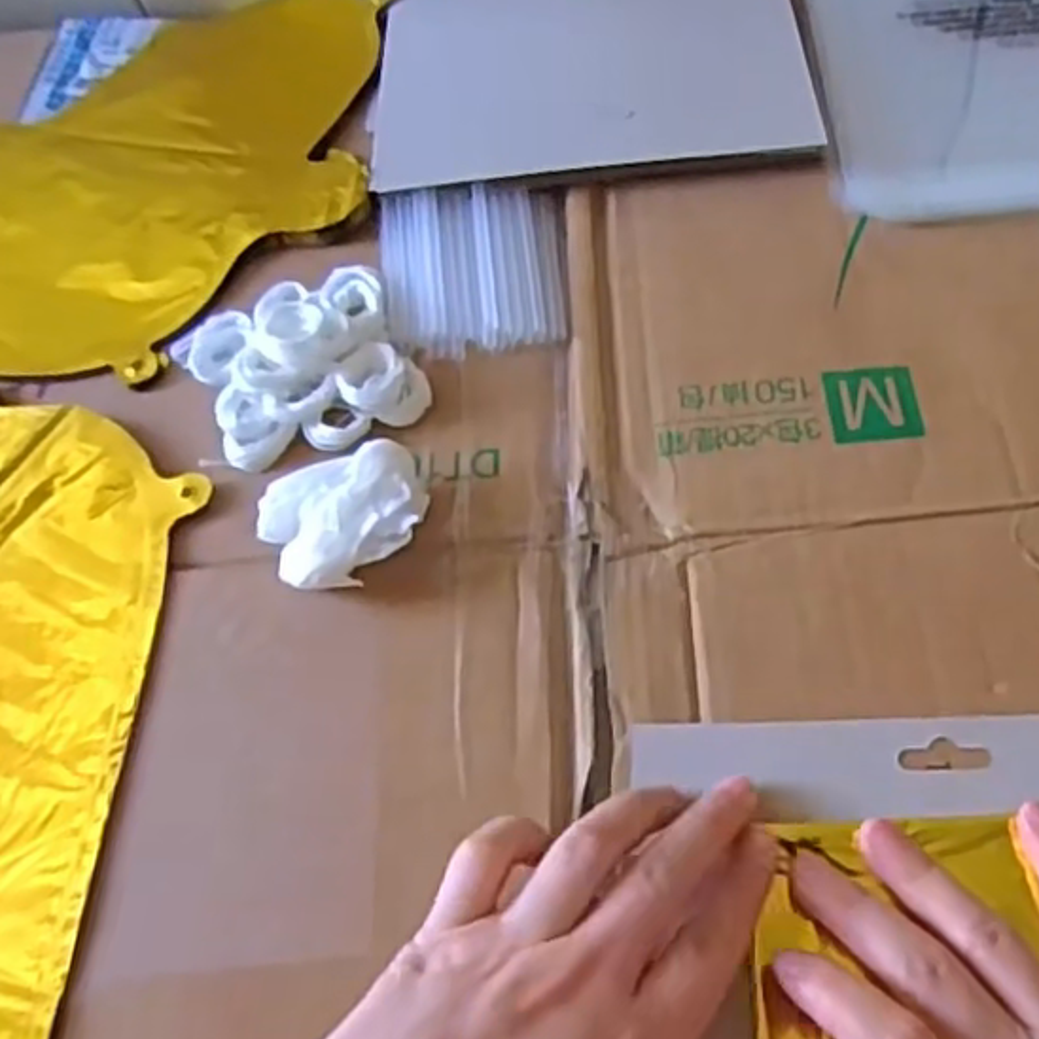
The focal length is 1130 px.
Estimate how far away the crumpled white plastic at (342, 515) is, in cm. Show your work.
Endpoints: (260, 540), (422, 475)
Real size ~ 5.9 cm
Size in the image = sqrt((422 - 260)**2 + (540 - 475)**2) = 175 px
Distance = focal length * real size / size in the image = 1130 * 5.9 / 175 = 38.1 cm
